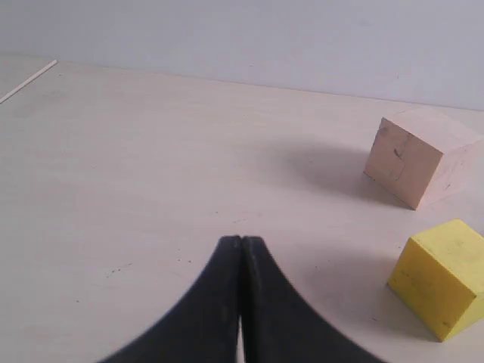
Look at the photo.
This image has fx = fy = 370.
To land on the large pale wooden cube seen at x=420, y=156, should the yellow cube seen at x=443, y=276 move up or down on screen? Up.
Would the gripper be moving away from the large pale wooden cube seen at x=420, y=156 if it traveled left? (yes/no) Yes.
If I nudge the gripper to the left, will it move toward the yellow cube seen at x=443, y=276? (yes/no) No.
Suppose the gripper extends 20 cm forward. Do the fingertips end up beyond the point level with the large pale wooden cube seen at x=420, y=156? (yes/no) No.
